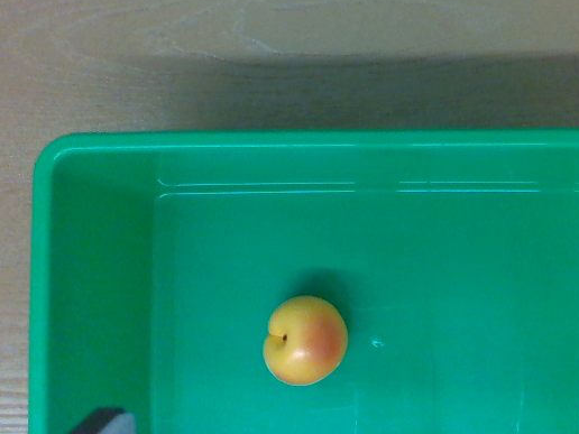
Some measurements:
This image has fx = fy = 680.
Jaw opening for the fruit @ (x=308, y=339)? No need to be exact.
6 centimetres.
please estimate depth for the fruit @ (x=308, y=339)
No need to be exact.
47 centimetres.
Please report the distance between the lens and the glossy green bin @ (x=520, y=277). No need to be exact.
52 centimetres.
